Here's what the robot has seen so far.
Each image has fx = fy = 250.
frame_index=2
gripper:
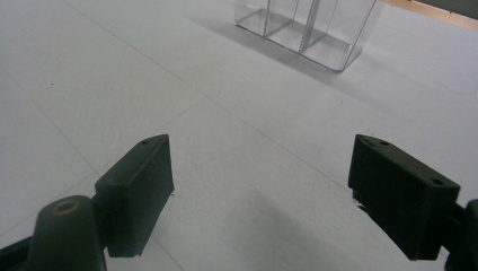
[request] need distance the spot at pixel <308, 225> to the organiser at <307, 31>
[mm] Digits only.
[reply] 163
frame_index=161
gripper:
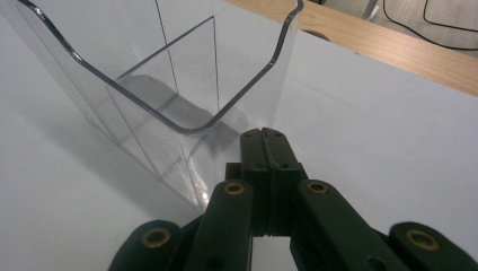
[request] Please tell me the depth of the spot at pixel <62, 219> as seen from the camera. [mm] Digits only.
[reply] 138
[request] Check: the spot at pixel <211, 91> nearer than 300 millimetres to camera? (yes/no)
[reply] Yes.
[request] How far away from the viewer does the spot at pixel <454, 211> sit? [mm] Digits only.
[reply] 148
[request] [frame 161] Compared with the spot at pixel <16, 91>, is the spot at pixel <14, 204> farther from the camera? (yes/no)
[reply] No.
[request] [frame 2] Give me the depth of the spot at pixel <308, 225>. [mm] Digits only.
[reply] 135
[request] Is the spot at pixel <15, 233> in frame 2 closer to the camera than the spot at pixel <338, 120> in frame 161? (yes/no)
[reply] Yes.
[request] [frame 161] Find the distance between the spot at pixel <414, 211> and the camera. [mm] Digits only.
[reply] 147
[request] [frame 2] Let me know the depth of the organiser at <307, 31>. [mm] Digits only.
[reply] 214
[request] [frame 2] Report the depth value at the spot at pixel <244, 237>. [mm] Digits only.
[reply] 129
